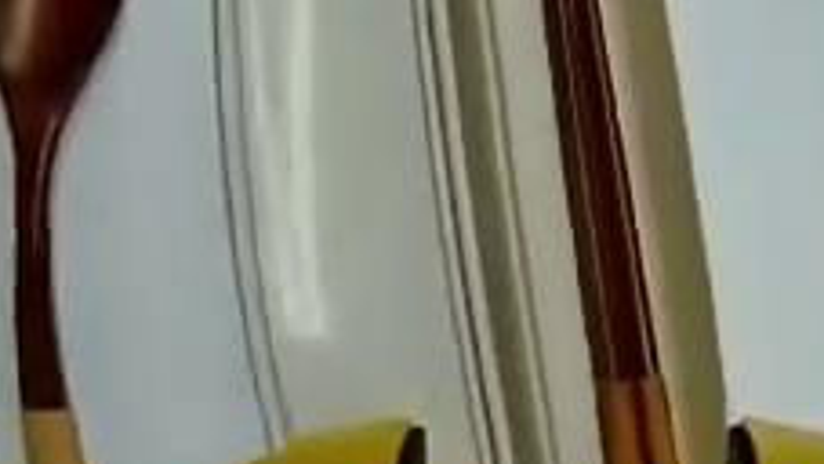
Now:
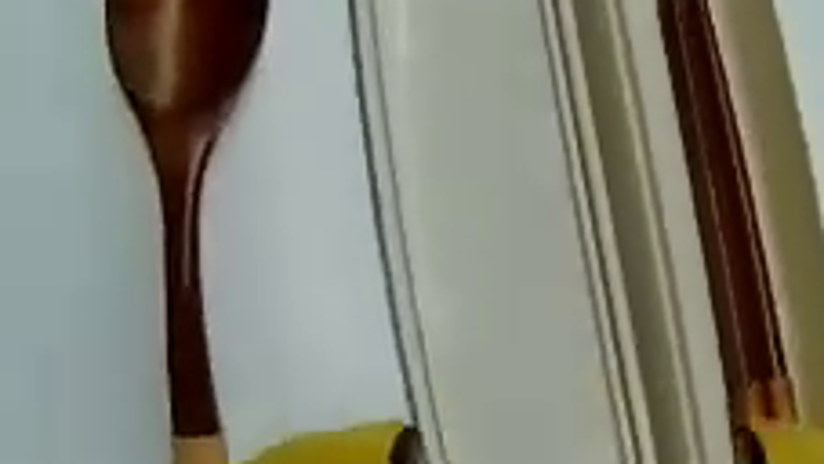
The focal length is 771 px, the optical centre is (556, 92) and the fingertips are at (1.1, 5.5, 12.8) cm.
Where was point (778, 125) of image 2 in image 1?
[661, 118]
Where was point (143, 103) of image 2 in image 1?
[0, 67]
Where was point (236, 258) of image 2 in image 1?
[86, 230]
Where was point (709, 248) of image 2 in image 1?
[580, 242]
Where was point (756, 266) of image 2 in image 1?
[631, 263]
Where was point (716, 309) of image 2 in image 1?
[586, 306]
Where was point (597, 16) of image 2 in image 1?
out of view
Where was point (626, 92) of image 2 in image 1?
[489, 76]
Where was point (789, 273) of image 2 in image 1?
[666, 272]
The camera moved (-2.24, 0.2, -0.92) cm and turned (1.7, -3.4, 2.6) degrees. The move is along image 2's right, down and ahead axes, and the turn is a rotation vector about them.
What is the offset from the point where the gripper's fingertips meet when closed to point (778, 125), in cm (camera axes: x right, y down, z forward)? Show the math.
In image 1: (661, 118)
Lens distortion: too large to triangulate
Estimated depth ~ 20.6 cm
Right of the camera ~ 6.1 cm
Down from the camera ~ 0.9 cm
From the fingertips = (right, down, depth) - fingertips = (6.1, 0.9, 20.6) - (1.1, 5.5, 12.8) = (5.0, -4.6, 7.8) cm
Would closing now pinch that exact spot? no
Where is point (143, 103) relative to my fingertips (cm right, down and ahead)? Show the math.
In image 1: (0, 67)
Lens distortion: too large to triangulate
Estimated depth ~ 15.6 cm
Right of the camera ~ -9.3 cm
Down from the camera ~ 0.2 cm
From the fingertips = (right, down, depth) - fingertips = (-9.3, 0.2, 15.6) - (1.1, 5.5, 12.8) = (-10.4, -5.3, 2.8) cm
Would closing now pinch that exact spot? no
